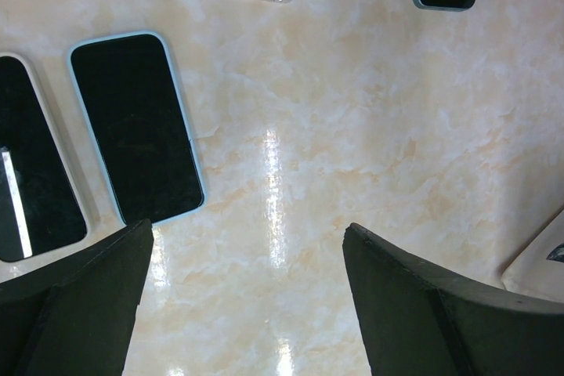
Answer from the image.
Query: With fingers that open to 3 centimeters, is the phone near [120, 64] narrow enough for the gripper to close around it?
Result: nope
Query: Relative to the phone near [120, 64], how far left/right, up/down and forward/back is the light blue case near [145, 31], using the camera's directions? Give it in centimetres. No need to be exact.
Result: right 2 / up 3 / forward 0
